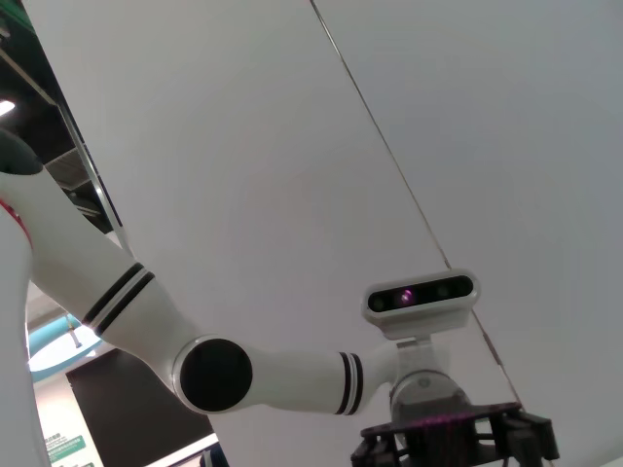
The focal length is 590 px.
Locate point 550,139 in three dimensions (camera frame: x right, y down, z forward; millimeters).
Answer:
(303, -124, 774)

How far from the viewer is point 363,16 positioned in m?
0.806

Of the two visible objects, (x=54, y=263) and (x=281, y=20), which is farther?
(x=281, y=20)

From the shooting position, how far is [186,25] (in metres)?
0.848

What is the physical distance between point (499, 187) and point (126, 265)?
50.4cm

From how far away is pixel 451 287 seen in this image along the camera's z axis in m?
0.460

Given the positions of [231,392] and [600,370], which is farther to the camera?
[600,370]

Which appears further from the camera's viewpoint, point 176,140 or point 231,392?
point 176,140

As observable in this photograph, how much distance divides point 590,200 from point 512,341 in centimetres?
21.0

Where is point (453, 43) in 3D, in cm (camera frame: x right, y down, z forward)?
(17.9, -25.5, 78.9)

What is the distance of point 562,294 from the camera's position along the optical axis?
0.778 meters

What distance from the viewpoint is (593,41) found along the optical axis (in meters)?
0.761

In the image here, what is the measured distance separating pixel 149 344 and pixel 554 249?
53.7 cm

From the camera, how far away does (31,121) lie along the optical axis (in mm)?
2561

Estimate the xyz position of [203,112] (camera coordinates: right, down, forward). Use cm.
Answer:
(-16.4, -17.6, 84.7)

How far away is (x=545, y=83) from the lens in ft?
2.535

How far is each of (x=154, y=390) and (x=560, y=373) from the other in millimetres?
959

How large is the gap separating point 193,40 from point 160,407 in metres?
0.900

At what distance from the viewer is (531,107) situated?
0.777m

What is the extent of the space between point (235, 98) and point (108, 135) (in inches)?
7.78

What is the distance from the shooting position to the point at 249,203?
0.839m
